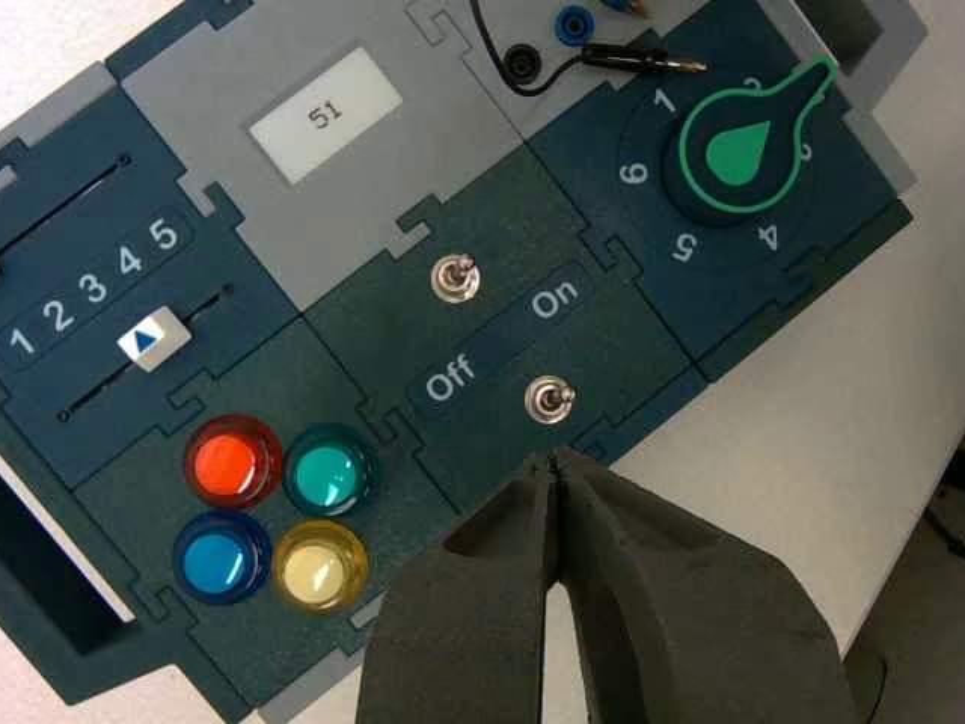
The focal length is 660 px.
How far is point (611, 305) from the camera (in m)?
0.234
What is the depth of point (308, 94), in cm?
22.6
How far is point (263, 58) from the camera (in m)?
0.225
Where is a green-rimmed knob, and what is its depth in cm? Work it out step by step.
Location: (735, 151)
Edges: (738, 87), (776, 203)
Apparent size = √((776 − 738)² + (203 − 87)²) = 122 px
Real size ≈ 4.1 cm
Depth = focal length × real size ÷ apparent size = 660 × 4.1 ÷ 122 = 22.2 cm
